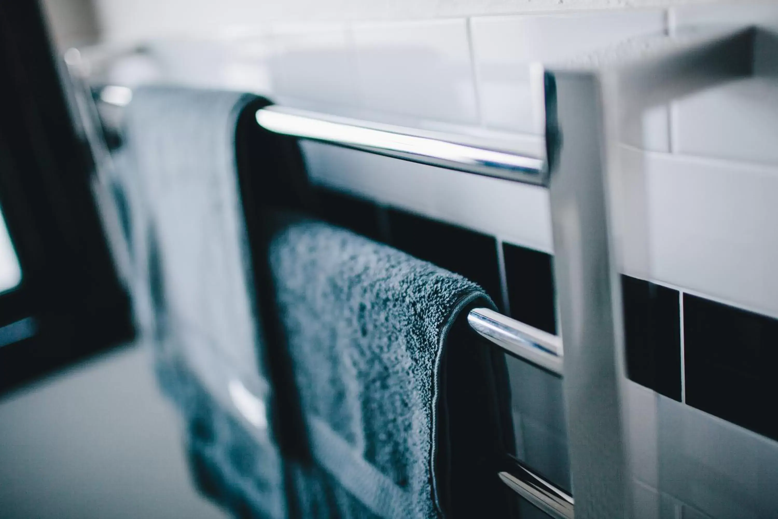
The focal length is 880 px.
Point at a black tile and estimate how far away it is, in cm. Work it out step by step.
Position in the image: (653, 334)
Edges: (642, 280), (662, 394)
Span in pixels = √((662 - 642)² + (394 - 280)²) = 116 px
Actual span ≈ 9.0 cm
Distance from the camera = focal length × actual span / span in pixels = 880 × 9.0 / 116 = 68.3 cm
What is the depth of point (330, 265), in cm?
77.9
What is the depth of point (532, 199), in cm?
74.5
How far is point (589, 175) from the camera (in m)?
0.507
